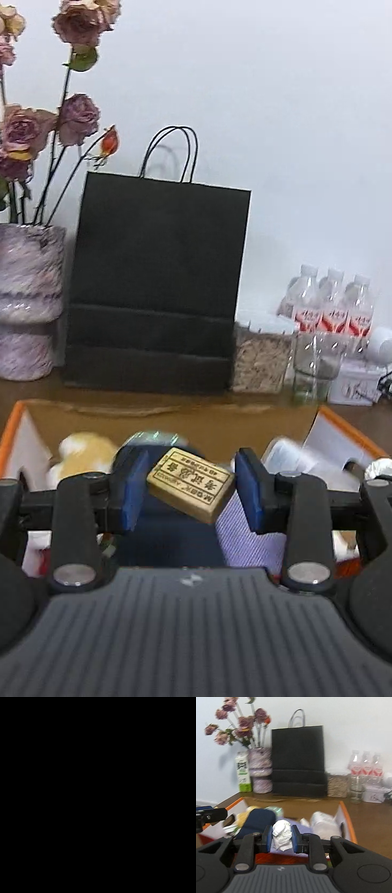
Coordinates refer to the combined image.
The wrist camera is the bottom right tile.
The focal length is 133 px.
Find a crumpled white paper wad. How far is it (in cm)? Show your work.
Pixel: (282, 835)
Edges: (281, 819), (283, 851)
Span in the image = √((283 - 281)² + (851 - 819)²) = 32 px
Physical span ≈ 3.4 cm
Distance = focal length · physical span / span in the image = 133 · 3.4 / 32 = 14.1 cm
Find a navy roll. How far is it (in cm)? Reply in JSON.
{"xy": [257, 821], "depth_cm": 30.0}
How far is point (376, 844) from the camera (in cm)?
26.5
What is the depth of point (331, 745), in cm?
60.3
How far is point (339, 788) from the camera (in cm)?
56.2
